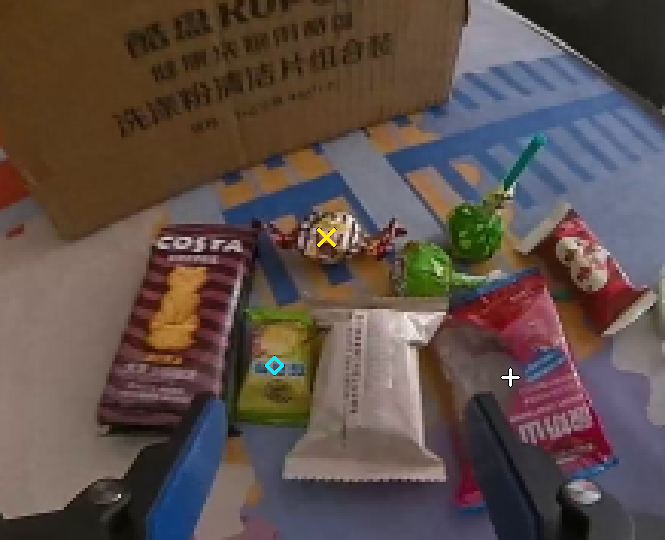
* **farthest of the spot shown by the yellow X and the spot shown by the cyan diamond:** spot shown by the yellow X
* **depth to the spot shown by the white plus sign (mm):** 146
